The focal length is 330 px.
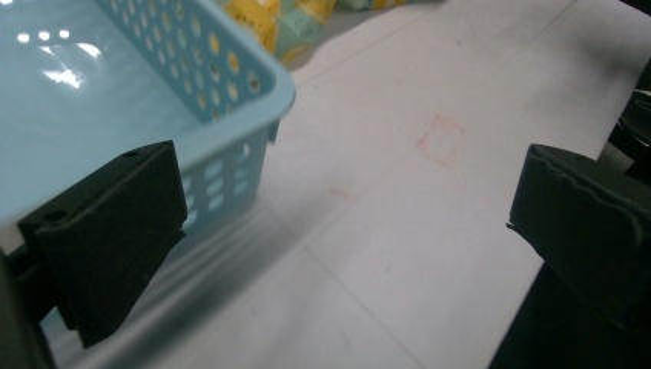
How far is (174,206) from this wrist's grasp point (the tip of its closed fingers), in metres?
0.050

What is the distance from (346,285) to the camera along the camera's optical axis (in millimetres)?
176

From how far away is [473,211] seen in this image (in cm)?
21.9

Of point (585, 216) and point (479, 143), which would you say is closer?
point (585, 216)

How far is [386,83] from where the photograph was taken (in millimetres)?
266

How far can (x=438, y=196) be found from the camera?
0.220m

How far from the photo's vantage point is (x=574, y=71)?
0.331m

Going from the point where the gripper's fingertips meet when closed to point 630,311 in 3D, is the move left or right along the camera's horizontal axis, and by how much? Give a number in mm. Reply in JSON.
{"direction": "right", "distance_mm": 48}

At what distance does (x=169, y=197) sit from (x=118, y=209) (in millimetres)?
16

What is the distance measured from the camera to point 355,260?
0.185 meters

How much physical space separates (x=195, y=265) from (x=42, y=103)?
136 millimetres

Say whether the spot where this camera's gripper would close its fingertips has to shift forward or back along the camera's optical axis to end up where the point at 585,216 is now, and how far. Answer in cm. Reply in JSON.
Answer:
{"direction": "back", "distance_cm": 4.3}

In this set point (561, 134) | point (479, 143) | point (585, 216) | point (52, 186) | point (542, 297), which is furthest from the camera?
point (561, 134)

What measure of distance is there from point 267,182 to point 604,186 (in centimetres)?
16.3

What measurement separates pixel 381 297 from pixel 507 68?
0.257 metres

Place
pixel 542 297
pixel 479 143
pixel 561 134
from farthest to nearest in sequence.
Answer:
pixel 561 134 → pixel 479 143 → pixel 542 297

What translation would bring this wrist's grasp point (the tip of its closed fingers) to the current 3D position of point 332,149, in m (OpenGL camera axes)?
(0.000, 0.018, -0.114)

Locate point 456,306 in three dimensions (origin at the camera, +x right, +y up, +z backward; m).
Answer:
(0.072, -0.067, -0.182)

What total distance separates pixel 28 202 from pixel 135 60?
0.372 feet

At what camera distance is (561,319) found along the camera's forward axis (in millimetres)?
190

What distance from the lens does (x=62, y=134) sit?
0.186 meters

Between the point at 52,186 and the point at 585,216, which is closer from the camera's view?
the point at 585,216

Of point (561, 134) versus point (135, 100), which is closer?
point (135, 100)

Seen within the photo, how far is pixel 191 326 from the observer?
15.2 centimetres

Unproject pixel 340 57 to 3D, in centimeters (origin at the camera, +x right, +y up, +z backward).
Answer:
(1.2, 10.4, -27.2)

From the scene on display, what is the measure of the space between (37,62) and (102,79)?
40mm

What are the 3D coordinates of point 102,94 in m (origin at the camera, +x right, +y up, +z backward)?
(-0.139, 0.056, -0.205)
